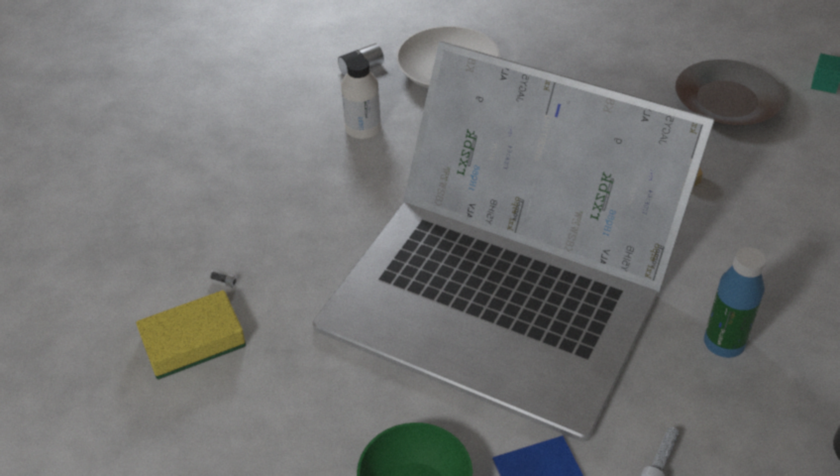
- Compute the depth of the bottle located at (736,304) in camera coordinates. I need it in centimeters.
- around 105 cm
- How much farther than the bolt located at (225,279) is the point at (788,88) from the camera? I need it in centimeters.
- around 25 cm
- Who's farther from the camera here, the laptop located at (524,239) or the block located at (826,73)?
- the block
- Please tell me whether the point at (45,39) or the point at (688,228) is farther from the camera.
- the point at (45,39)
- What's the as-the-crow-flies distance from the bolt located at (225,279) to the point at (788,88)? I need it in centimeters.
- around 84 cm
